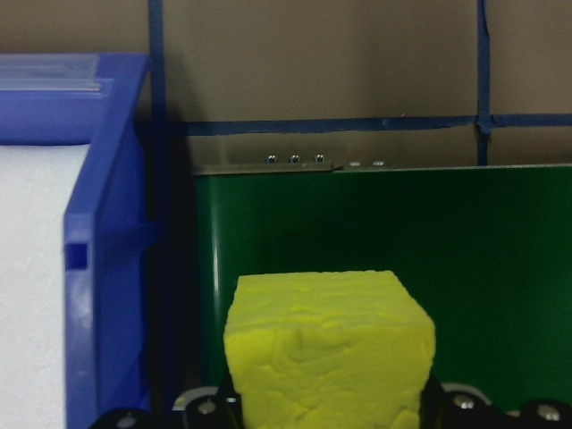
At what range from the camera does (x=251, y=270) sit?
0.252m

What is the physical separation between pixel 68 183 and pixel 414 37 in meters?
0.280

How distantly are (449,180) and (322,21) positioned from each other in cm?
16.5

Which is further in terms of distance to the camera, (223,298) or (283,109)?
(283,109)

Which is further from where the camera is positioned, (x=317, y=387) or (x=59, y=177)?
(x=59, y=177)

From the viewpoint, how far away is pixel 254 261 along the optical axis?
252 mm

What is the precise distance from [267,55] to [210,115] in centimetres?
6.5

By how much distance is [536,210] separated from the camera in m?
0.264

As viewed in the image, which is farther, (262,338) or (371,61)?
(371,61)

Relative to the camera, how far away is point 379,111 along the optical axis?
0.331 m

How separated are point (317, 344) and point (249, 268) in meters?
0.130

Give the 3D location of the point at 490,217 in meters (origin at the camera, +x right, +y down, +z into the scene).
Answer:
(0.127, 0.002, 0.262)

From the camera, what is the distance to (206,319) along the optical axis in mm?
252

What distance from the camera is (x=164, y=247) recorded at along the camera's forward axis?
316 mm

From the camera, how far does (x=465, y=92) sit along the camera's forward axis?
33.6 cm

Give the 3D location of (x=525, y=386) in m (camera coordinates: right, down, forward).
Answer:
(0.150, 0.109, 0.263)

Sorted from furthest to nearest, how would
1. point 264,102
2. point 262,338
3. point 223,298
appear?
point 264,102
point 223,298
point 262,338

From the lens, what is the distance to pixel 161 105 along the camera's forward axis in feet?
1.049

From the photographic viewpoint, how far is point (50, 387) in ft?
0.885

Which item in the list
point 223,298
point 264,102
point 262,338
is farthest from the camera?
point 264,102

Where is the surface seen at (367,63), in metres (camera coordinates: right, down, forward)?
(0.062, -0.121, 0.329)

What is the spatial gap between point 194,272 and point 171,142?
0.102 metres

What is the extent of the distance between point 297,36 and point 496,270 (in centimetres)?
22.5
